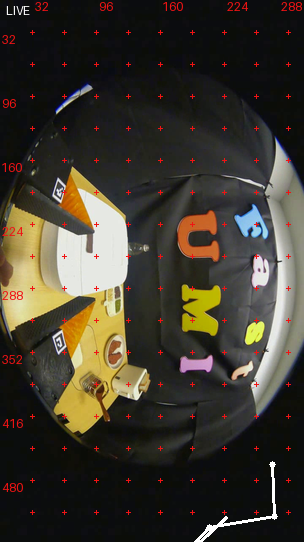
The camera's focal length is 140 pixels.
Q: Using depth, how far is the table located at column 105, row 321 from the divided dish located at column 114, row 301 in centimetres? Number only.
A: 11.4
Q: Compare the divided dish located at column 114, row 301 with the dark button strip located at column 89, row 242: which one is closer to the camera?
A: dark button strip
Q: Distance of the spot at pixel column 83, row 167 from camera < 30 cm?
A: No.
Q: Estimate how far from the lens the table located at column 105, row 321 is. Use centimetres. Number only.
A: 55.2
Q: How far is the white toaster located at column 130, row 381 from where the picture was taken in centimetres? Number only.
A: 49.0
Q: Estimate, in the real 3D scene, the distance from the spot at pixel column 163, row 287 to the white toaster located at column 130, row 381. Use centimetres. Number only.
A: 59.8
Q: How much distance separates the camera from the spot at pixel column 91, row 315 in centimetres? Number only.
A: 46.2
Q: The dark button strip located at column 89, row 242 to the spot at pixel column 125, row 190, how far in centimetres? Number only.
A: 81.7
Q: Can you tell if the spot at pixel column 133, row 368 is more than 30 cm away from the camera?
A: Yes.
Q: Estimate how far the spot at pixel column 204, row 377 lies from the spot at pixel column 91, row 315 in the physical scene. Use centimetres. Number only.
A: 96.8
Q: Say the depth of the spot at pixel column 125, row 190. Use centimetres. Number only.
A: 85.0
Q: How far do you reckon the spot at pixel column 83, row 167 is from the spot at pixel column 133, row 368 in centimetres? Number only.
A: 130.8
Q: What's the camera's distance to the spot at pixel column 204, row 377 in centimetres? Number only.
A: 68.4
